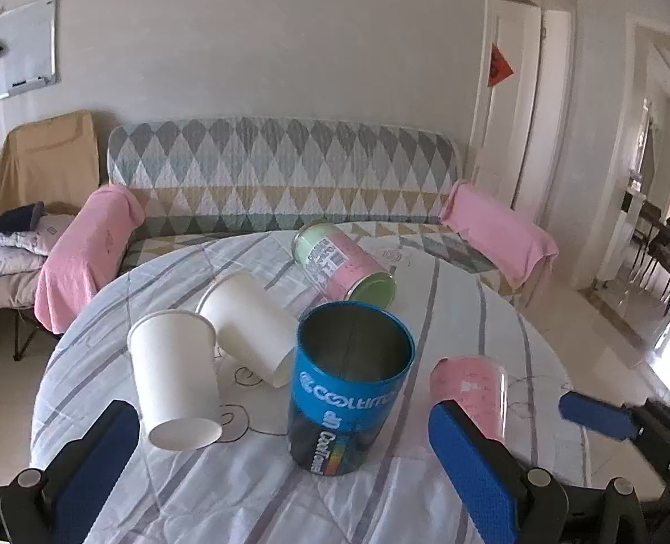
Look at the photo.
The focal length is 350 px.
what depth is point (369, 12) at
Say it as you would aloud.

Four feet.

what depth is point (513, 207) at
Say it as you would aloud.

Eight feet.

what depth is point (378, 101) at
Say it as you would aloud.

Five feet.

what depth is point (487, 225) at
Say it as you would aloud.

Five feet.

what depth is point (131, 54) at
Say it as you would aloud.

Three feet.

